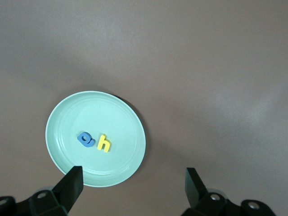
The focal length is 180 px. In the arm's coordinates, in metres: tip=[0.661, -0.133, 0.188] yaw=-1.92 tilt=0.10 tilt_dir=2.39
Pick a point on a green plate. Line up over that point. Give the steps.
Green plate: pixel (121, 121)
Going straight down, the gripper lands at: (143, 126)
Offset right in the image ≈ -0.044 m
Offset up in the image ≈ 0.005 m
Image right, in the arm's axes = (cos(yaw), sin(yaw)) = (cos(-1.92), sin(-1.92)) = (-0.342, -0.940)
Image up, in the arm's axes = (-sin(yaw), cos(yaw)) = (0.940, -0.342)
Move = offset right · image right + offset up · image up = -0.044 · (-0.342, -0.940) + 0.005 · (0.940, -0.342) = (0.020, 0.040) m
Target = tip + move = (0.661, -0.133) + (0.020, 0.040) = (0.681, -0.093) m
Length of the move = √(0.020² + 0.040²) = 0.045 m
Lined up before the move (within 0.02 m)? 0.045 ≥ 0.02, so no
